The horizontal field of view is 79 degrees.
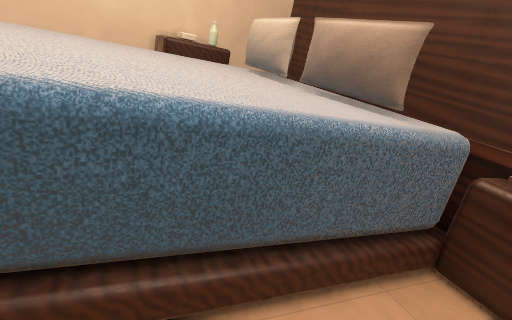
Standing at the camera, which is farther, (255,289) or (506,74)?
(506,74)

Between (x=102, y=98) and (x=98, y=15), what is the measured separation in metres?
2.09

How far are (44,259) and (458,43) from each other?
5.171ft

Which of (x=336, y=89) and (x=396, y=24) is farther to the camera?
(x=336, y=89)

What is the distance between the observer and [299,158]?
0.79 meters

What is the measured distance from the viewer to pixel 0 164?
1.721 feet

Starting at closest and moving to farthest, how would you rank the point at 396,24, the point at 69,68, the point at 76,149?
the point at 76,149
the point at 69,68
the point at 396,24

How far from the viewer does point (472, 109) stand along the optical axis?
4.051 feet

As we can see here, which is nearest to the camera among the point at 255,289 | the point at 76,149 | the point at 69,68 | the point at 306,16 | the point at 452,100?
the point at 76,149

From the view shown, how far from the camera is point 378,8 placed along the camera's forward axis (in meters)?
1.67

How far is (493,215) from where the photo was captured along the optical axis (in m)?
1.02

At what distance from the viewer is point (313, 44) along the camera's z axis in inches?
55.98

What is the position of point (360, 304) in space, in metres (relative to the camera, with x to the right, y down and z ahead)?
(0.314, 0.435, 0.942)

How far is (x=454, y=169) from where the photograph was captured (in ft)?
3.64

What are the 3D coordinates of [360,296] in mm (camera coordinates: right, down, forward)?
(326, 426, 976)

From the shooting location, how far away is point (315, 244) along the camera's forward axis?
3.212ft

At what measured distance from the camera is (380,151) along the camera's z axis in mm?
911

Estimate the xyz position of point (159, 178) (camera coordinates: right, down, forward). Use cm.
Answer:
(-20.1, 3.9, 65.4)

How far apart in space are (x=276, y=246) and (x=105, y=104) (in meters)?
0.60

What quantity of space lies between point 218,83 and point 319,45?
1.962ft

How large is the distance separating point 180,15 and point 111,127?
7.204 feet

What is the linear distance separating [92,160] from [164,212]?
0.19m

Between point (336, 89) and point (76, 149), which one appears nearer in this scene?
point (76, 149)
